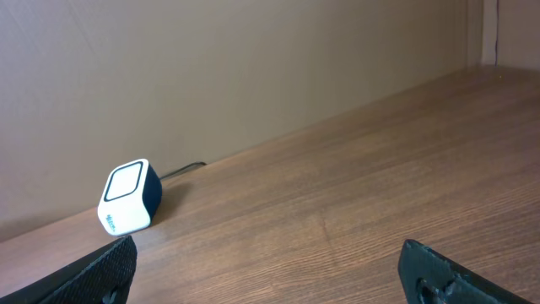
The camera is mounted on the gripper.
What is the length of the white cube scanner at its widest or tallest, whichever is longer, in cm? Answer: Roughly 14.6 cm
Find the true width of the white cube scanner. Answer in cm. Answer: Roughly 10.1 cm
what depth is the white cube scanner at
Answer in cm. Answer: Roughly 46.8 cm
